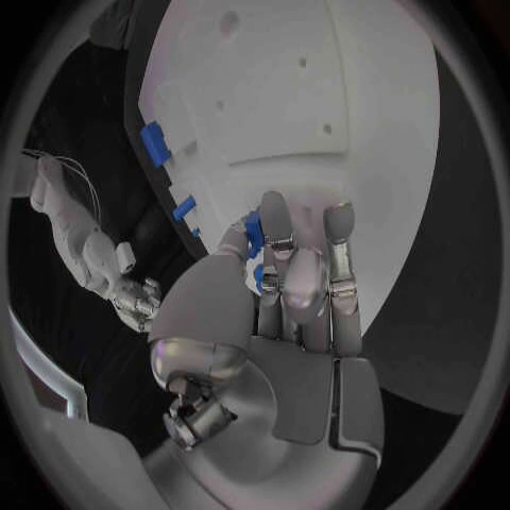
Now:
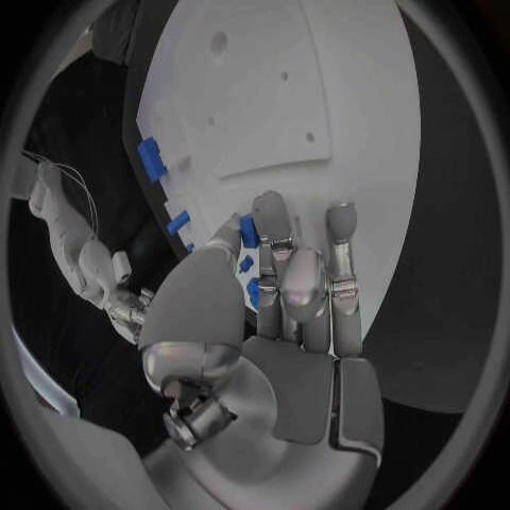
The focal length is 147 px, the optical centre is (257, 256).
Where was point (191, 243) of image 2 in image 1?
[197, 228]
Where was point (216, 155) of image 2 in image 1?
[225, 141]
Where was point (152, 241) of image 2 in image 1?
[156, 225]
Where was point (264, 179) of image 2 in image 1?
[276, 167]
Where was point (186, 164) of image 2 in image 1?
[192, 148]
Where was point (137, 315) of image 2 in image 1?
[142, 305]
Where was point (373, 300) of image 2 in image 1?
[379, 294]
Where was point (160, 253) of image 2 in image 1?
[164, 236]
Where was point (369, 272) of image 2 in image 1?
[377, 268]
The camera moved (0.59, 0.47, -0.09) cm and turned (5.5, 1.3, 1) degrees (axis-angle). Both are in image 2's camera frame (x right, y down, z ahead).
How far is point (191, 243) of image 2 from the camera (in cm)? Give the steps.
Same point in image 1: (197, 228)
Lens distortion: small
Without the rotation = (197, 228) rotated by (-5.5, -1.3, -1) degrees = (194, 243)
Parallax in x = 194 - 191 = 3 px, too small to triangulate
Depth by eye ≈ 27.8 cm
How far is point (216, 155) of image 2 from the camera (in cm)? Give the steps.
Same point in image 1: (225, 141)
Lens distortion: too large to triangulate
Depth by eye ≈ 12.1 cm
